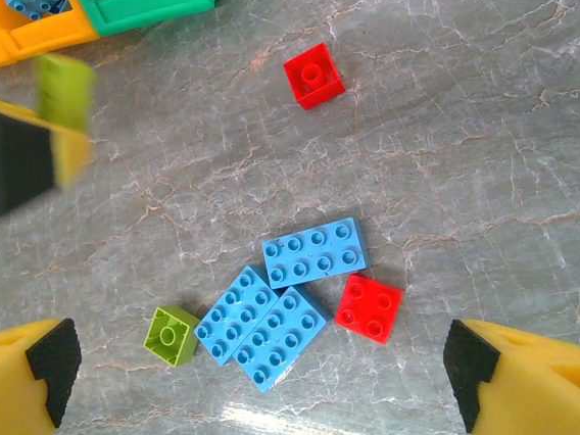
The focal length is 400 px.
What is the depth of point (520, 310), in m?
0.21
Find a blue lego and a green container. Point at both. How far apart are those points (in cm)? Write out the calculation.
Blue lego: at (331, 249), depth ≈ 24.8 cm
Green container: at (119, 2), depth ≈ 33.1 cm
Offset in the image plane ≈ 25.2 cm
Depth offset = 33.1 - 24.8 = 8.3 cm
Straight-line distance = √(offset in the image plane² + depth offset²) = √(25.2² + 8.3²) = 26.5 cm
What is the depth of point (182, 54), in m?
0.35
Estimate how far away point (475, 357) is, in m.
0.08
